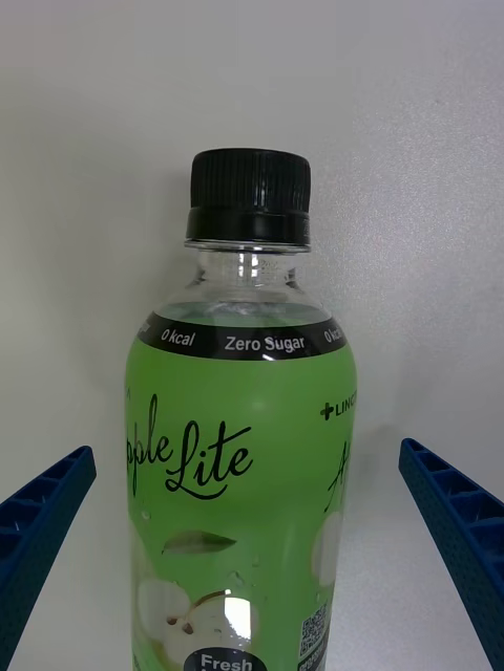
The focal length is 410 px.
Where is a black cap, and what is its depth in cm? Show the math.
Position in the image: (259, 196)
Opposite edges: (191, 195), (309, 201)
Size in the image = √((309 - 191)² + (201 - 195)²) = 118 px
Real size ≈ 2.9 cm
Distance from the camera = focal length × real size / size in the image = 410 × 2.9 / 118 = 10.1 cm
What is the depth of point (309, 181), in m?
0.10
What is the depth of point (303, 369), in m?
0.09
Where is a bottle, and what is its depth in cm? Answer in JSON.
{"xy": [240, 413], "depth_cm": 8.6}
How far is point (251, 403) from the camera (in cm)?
8.6
